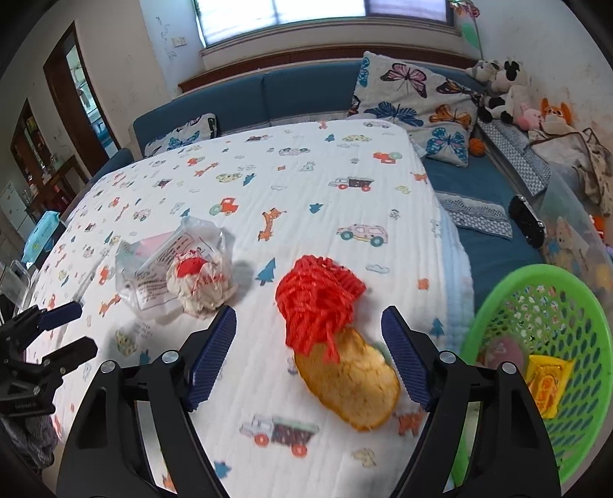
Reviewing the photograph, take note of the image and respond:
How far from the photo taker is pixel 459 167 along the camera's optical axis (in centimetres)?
76.8

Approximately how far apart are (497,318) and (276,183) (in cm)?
31.1

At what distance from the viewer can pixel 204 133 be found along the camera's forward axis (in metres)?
1.106

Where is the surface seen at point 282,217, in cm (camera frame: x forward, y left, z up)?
(27.3, 3.0, 3.5)

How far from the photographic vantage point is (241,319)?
197mm

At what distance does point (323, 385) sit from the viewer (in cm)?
14.2

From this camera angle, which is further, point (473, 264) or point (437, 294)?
point (473, 264)

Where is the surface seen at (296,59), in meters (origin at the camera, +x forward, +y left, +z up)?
(1.070, 0.073, 1.111)

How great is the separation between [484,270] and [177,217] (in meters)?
0.679

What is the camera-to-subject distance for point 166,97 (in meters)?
1.157

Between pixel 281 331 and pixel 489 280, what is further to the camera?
pixel 489 280

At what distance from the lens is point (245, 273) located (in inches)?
9.00

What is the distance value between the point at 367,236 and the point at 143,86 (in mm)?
1853

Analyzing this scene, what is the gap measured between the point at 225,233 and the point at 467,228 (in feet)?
2.090

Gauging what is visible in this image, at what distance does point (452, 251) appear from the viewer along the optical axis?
0.208 m

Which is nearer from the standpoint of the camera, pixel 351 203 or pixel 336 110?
pixel 351 203

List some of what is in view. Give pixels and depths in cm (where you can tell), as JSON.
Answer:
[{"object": "yellow packet", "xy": [547, 383]}, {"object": "orange peel", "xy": [349, 387], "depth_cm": 13.7}, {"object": "green plastic basket", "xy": [497, 290], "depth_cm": 16.1}, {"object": "red mesh net", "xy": [318, 303]}, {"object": "blue sofa", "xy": [306, 92], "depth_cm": 98.1}]

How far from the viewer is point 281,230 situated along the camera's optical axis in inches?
10.19
